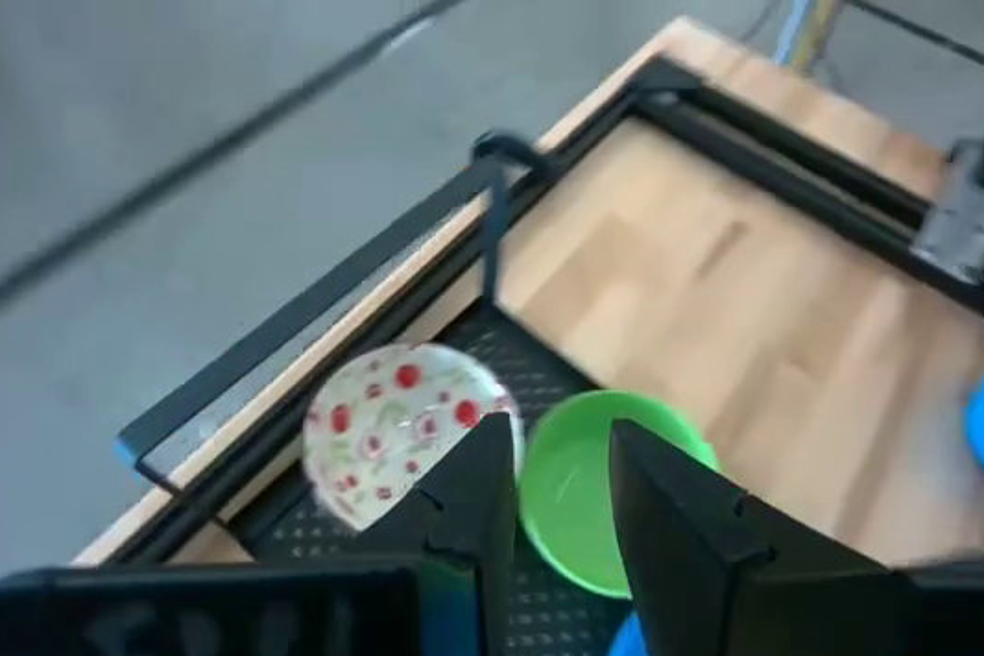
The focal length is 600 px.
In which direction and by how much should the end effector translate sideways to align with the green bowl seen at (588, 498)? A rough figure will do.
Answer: right: 36 mm
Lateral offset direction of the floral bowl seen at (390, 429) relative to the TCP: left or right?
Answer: left
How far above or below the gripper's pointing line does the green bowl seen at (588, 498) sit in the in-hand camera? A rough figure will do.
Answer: down: 171 mm
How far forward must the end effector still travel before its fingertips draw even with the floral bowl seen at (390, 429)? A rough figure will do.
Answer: 245 mm
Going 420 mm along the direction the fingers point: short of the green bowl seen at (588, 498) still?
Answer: no
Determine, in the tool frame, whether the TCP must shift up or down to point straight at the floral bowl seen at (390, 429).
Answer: down
